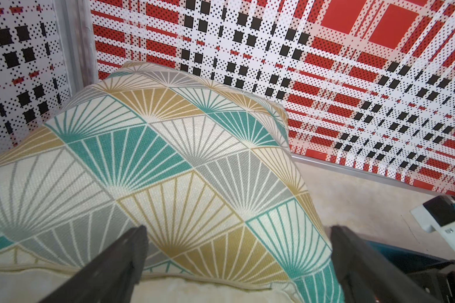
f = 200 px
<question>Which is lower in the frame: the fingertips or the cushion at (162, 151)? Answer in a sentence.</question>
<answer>In the frame, the fingertips appear lower than the cushion at (162, 151).</answer>
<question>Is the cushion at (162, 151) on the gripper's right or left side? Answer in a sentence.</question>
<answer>It's left for the cushion.</answer>
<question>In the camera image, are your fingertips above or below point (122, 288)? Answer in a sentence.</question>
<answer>In the camera image, the fingertips are above point (122, 288).</answer>
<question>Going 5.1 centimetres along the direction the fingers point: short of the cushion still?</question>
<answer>Yes</answer>
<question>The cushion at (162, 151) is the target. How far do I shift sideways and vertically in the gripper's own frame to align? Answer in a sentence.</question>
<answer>It's 8.0 centimetres to the left and 3.1 centimetres down.</answer>
